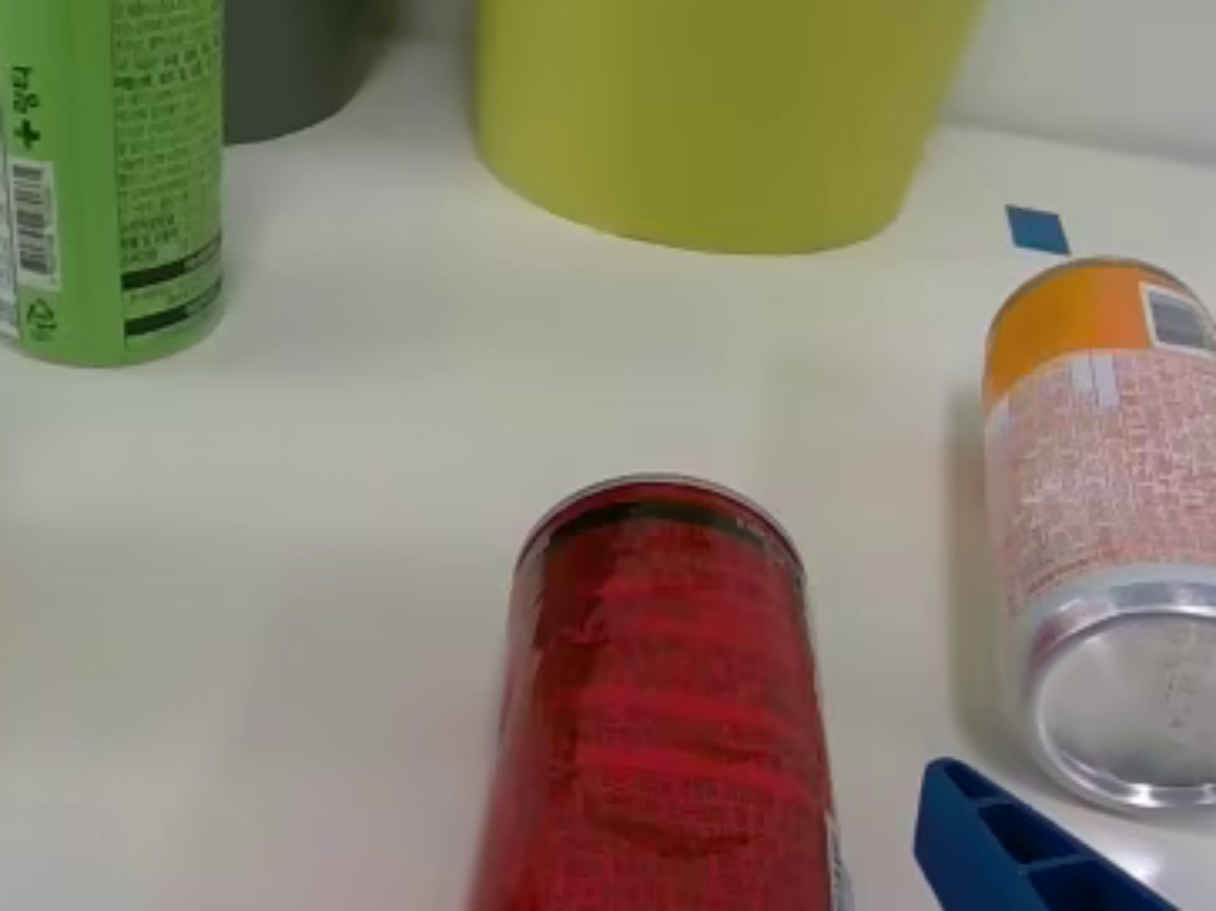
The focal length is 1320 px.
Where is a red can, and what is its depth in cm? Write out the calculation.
Pixel: (654, 865)
Opposite edges: (484, 837), (847, 898)
Span in the image = √((847 − 484)² + (898 − 837)²) = 368 px
Real span ≈ 4.7 cm
Depth = focal length × real span ÷ span in the image = 1320 × 4.7 ÷ 368 = 16.9 cm
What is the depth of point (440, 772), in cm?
23.3
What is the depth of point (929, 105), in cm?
42.7
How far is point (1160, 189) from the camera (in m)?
0.509
